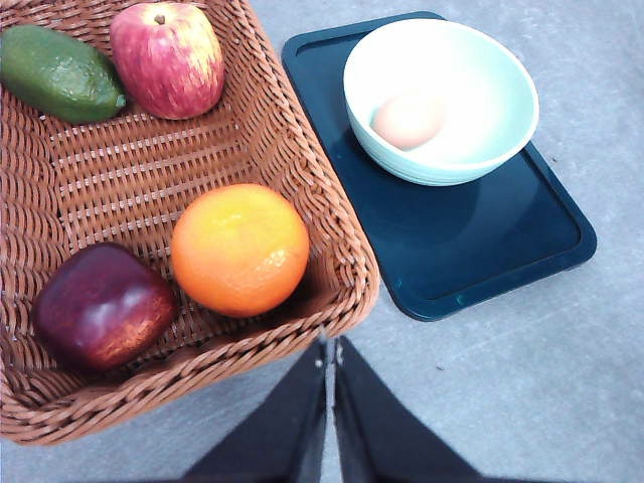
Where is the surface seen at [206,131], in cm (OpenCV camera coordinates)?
(-9.6, -8.2, 34.2)

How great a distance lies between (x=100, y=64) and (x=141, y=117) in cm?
4.7

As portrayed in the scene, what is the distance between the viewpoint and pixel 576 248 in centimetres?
33.7

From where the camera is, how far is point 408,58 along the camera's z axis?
14.42 inches

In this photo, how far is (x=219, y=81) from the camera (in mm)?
320

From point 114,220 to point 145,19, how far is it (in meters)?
0.130

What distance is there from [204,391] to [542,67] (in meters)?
0.404

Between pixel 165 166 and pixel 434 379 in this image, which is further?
pixel 165 166

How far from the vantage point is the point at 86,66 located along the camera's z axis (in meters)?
0.298

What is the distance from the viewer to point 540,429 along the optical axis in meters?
0.282

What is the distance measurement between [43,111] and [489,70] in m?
0.325

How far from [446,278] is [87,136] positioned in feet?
0.897

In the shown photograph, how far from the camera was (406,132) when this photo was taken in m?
0.365

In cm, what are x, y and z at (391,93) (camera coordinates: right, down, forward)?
(4.7, -12.1, 37.4)

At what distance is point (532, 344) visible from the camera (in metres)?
0.307

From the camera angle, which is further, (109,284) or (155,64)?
(155,64)

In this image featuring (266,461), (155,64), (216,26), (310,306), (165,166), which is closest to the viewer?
(266,461)

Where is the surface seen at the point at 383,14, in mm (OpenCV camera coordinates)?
(47, -217, 440)

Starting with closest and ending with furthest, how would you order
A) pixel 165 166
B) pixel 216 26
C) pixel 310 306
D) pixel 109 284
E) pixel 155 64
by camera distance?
pixel 109 284, pixel 310 306, pixel 155 64, pixel 165 166, pixel 216 26

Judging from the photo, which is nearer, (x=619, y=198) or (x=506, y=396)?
(x=506, y=396)

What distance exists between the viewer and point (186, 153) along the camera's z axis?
0.336 metres

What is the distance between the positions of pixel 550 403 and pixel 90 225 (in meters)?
0.316

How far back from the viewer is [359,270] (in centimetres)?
24.6
